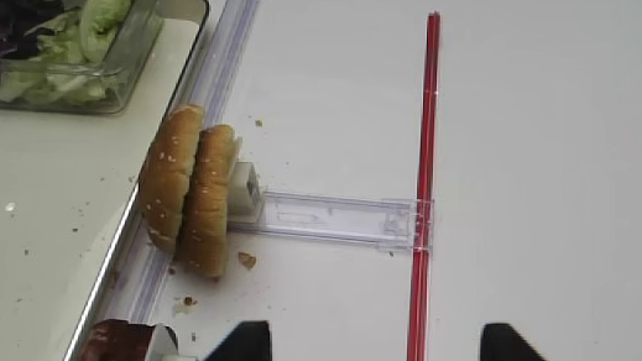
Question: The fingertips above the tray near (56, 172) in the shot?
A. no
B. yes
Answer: A

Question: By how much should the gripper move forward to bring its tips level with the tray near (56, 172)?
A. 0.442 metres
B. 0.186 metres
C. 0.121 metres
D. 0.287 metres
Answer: D

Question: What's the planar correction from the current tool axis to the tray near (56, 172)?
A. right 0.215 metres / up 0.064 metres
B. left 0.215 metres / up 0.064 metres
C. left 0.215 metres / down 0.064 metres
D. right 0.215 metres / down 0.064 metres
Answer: C

